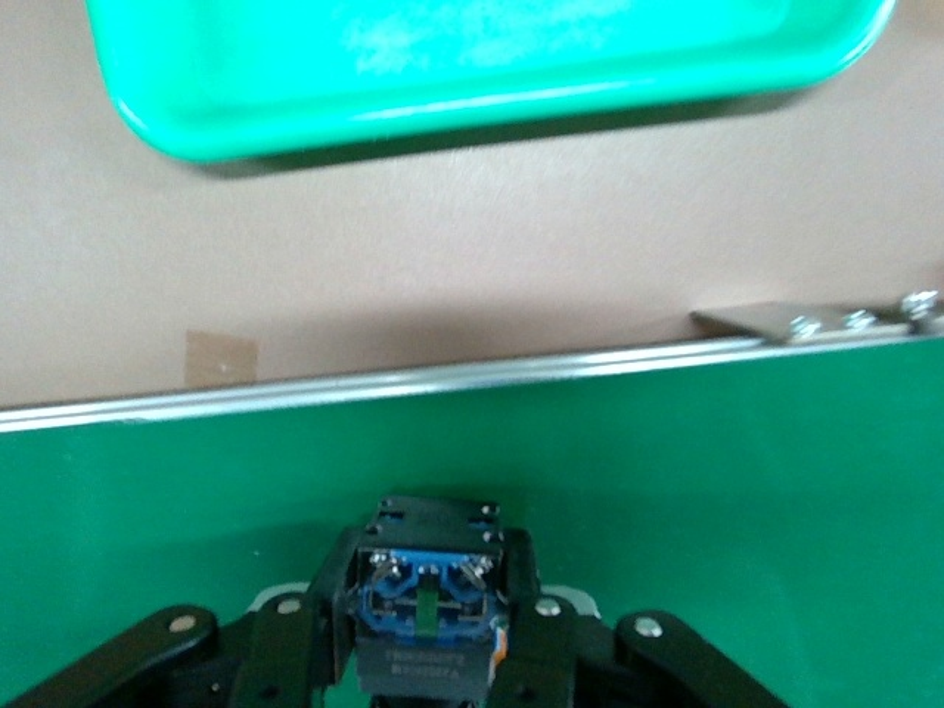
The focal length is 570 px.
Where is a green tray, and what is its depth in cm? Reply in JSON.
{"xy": [217, 80], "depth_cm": 20.6}
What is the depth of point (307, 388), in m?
0.17
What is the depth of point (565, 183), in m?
0.21
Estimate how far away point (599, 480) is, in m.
0.16
